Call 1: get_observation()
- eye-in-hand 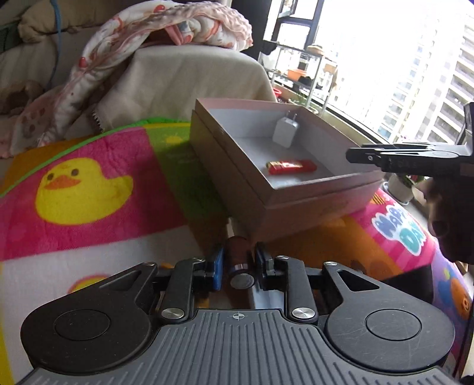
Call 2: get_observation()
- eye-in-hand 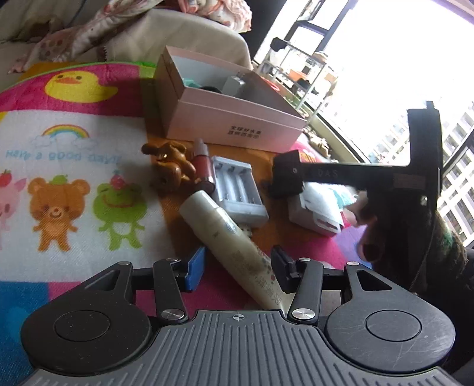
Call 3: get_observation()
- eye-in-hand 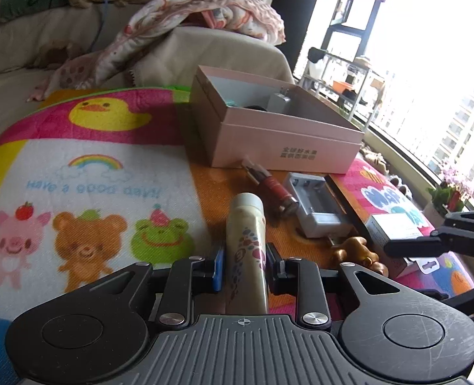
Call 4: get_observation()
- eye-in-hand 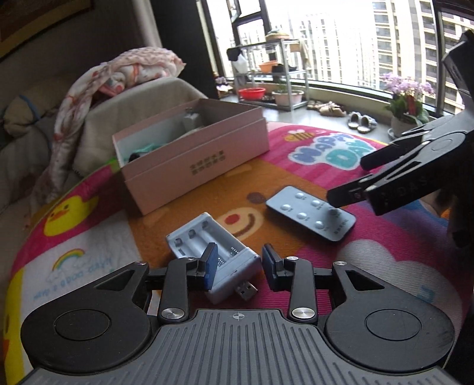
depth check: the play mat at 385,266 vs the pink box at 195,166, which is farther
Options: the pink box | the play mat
the pink box
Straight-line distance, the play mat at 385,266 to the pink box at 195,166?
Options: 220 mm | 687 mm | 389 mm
220 mm
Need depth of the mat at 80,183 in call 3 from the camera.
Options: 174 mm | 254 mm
174 mm
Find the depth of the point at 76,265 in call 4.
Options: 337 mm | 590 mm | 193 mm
193 mm
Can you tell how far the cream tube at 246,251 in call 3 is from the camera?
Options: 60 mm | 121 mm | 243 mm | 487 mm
121 mm
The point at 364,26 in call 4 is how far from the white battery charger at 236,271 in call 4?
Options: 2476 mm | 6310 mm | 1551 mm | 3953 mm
2476 mm
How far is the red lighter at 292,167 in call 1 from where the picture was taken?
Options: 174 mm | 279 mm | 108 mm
279 mm
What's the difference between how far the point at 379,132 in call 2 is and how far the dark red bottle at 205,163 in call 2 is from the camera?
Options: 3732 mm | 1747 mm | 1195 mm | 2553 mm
1747 mm
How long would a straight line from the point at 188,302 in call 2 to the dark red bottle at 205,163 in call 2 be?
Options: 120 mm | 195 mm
120 mm
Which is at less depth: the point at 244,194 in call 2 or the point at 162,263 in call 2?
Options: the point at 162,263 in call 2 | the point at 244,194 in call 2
the point at 162,263 in call 2
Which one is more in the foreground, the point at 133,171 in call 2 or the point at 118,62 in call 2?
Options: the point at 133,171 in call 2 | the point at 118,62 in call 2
the point at 133,171 in call 2
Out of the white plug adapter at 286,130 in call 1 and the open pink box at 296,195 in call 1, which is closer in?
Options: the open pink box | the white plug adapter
the open pink box
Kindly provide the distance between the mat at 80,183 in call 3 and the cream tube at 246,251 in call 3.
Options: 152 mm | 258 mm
152 mm
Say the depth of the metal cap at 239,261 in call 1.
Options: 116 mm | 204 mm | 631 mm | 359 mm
116 mm
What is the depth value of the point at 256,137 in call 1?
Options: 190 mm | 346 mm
346 mm
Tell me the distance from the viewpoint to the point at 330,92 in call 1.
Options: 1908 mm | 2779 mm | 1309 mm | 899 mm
1908 mm
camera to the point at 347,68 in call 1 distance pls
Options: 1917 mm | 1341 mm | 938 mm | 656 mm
1917 mm
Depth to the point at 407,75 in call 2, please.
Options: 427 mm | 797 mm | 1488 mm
1488 mm
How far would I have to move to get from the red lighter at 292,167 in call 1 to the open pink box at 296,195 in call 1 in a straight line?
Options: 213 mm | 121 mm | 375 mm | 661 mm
121 mm
